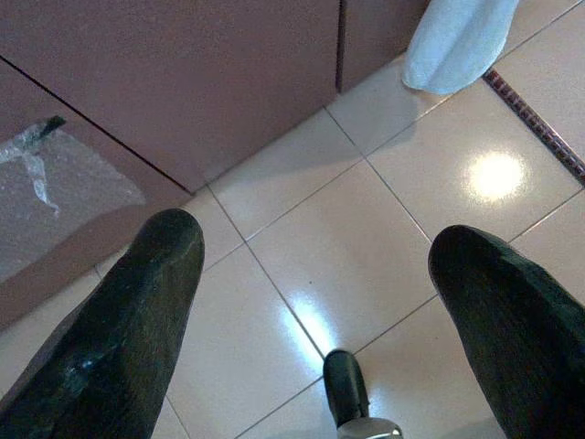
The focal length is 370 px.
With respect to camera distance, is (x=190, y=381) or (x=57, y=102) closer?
(x=57, y=102)

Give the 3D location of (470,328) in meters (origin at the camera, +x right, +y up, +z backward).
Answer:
(0.041, -0.025, -0.086)

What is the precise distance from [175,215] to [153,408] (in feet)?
0.149

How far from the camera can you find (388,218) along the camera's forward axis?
722 mm

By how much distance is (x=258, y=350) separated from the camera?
710 mm

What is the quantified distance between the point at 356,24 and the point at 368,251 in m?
0.395

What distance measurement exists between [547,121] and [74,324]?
2.919ft

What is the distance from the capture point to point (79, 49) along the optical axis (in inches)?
12.60

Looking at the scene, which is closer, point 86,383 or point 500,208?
point 86,383

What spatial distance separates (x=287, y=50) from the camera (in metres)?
0.500

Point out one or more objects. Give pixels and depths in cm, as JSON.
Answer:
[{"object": "cabinet doors", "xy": [183, 74], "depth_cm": 42.1}]

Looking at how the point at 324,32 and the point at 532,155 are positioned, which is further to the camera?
the point at 532,155

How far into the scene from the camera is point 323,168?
754 millimetres

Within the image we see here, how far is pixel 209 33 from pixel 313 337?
542 millimetres

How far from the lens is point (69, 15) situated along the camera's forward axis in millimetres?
290

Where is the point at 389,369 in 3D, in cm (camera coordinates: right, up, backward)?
(17.7, -27.3, -68.0)

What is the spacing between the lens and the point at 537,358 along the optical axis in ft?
0.207

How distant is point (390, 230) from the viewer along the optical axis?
0.717m
